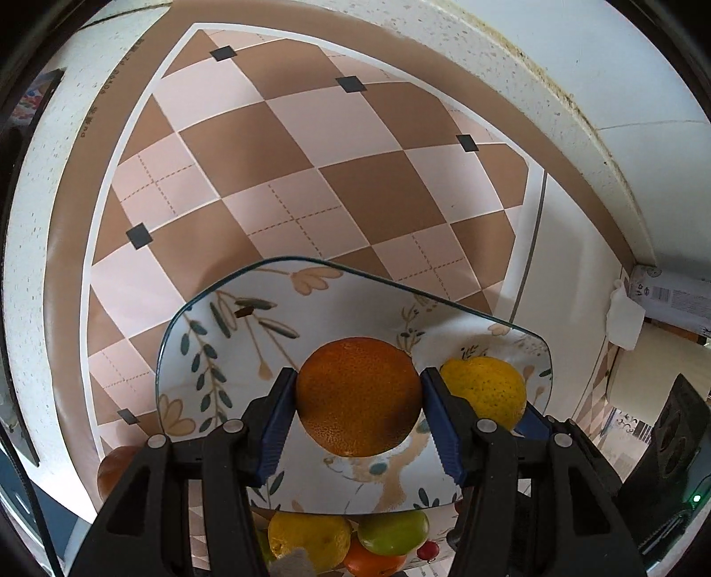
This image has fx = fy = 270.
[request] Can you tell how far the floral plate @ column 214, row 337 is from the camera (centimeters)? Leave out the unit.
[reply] 11.7
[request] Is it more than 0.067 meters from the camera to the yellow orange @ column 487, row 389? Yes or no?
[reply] yes
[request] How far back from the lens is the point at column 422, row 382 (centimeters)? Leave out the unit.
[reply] 11.0
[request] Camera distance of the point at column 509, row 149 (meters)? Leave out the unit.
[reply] 0.156
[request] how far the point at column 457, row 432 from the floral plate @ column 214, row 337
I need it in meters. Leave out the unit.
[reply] 0.111
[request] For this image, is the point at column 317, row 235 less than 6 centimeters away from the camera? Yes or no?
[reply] no
